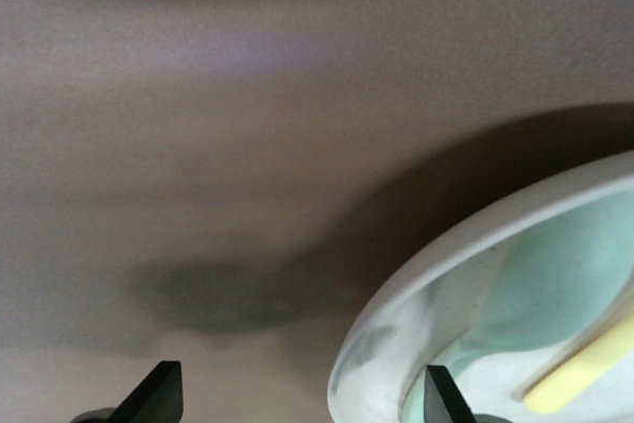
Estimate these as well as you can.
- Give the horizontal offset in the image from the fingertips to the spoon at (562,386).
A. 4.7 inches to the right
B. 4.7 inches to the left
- A
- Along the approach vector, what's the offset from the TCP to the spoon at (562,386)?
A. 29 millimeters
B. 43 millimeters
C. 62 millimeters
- A
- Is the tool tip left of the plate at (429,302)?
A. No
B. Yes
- B
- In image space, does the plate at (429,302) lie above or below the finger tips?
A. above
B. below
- A
